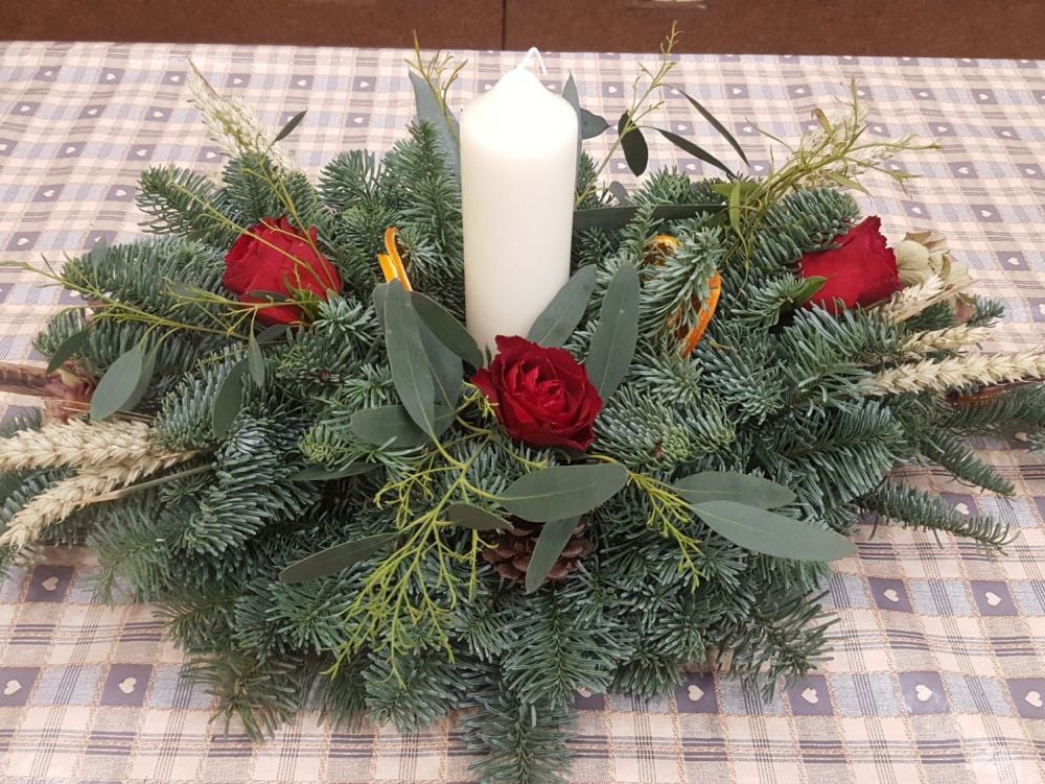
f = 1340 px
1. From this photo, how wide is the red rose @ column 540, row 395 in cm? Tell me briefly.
Best guess: 6.6 cm.
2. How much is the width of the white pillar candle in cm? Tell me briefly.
My estimate is 5.6 cm.
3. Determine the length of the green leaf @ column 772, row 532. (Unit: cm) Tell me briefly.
8.2 cm, roughly.
